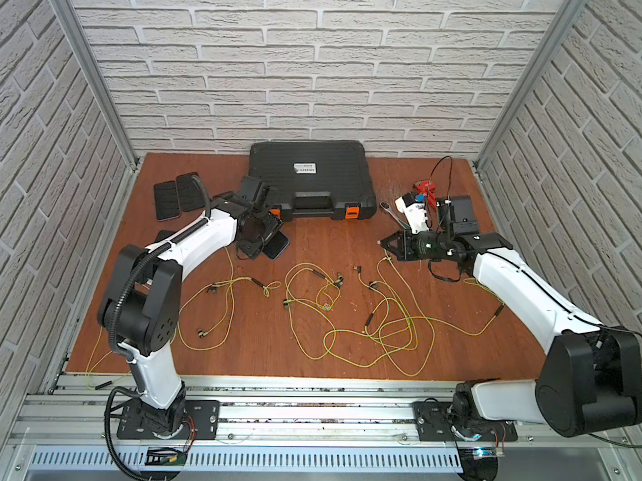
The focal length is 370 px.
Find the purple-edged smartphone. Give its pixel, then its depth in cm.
(166, 201), 111.2 cm
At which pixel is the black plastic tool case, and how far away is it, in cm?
(317, 178), 110.7 cm
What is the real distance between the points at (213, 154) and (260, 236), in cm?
53.1
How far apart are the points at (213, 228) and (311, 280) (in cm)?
42.6
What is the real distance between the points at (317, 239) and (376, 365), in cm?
35.7
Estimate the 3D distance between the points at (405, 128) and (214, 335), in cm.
84.0
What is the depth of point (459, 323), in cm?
89.2
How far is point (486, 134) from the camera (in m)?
1.188
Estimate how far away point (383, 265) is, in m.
0.993
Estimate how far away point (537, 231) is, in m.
0.997
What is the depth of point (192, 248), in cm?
55.6
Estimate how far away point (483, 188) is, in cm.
121.4
